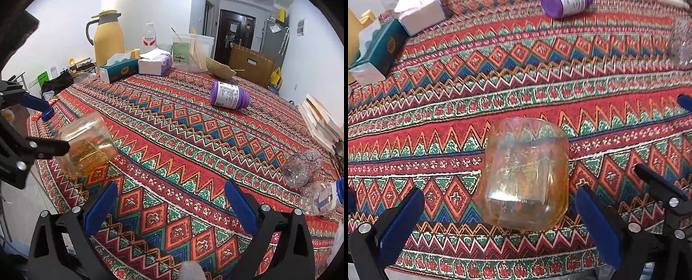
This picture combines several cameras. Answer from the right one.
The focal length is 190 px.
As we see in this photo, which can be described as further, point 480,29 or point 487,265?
point 480,29

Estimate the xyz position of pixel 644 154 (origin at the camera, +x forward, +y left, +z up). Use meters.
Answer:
(0.201, -0.157, -0.018)

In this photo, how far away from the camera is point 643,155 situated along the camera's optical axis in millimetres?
200

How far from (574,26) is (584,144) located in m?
0.23

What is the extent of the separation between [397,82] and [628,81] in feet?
1.29

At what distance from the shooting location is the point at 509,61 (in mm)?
271

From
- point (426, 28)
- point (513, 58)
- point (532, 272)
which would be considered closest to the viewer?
point (532, 272)

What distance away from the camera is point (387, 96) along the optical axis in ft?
0.90

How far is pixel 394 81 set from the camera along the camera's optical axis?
0.943 ft

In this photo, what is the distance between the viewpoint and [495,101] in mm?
246

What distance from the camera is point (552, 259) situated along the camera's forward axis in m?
0.17

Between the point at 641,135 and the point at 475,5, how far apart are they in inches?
16.98

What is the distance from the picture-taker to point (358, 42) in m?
0.26

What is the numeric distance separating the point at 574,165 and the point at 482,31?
285 millimetres

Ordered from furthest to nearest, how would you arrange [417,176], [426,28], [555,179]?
[426,28], [417,176], [555,179]

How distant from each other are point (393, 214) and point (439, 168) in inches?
5.94

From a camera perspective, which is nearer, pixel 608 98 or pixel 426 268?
pixel 426 268

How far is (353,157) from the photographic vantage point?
0.778ft

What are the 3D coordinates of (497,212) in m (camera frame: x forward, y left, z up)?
(0.131, 0.016, -0.054)

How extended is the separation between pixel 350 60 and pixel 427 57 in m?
0.21

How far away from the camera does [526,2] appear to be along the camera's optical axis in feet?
1.11

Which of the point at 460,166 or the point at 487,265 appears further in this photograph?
the point at 460,166

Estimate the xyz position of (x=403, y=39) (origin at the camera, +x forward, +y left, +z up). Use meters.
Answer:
(0.324, 0.258, 0.229)
